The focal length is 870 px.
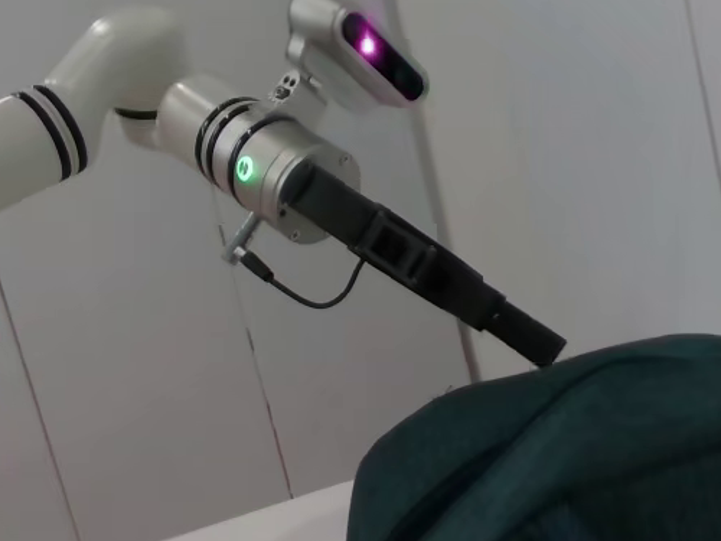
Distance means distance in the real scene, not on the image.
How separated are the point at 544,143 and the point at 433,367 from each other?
0.602m

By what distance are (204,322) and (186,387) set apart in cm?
11.0

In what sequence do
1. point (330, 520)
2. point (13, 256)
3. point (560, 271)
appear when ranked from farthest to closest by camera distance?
point (13, 256)
point (560, 271)
point (330, 520)

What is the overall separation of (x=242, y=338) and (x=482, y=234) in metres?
0.447

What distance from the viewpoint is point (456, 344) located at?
1449 millimetres

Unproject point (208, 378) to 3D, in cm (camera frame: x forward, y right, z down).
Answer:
(140.9, -24.1, 17.2)

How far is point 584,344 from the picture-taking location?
0.979 m

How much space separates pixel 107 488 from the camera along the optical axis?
142.8cm

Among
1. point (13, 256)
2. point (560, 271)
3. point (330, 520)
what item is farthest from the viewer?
point (13, 256)

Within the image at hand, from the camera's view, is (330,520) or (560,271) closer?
(330,520)

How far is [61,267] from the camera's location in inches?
52.90

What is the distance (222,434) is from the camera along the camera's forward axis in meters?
1.433

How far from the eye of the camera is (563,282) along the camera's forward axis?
3.239 feet

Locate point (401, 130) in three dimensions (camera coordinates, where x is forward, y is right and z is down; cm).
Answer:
(134.5, 6.4, -21.7)

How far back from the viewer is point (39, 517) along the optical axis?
4.665 feet

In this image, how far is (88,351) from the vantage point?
1.378 metres

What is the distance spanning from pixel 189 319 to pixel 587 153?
2.452 feet

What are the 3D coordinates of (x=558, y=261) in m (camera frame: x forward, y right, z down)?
(0.980, 0.225, -0.010)

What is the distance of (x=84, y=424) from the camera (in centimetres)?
140.2

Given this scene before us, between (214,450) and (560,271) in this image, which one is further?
(214,450)

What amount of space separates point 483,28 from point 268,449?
78.5 cm

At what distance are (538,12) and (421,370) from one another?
0.725 metres

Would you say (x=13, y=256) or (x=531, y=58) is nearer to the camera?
(x=531, y=58)
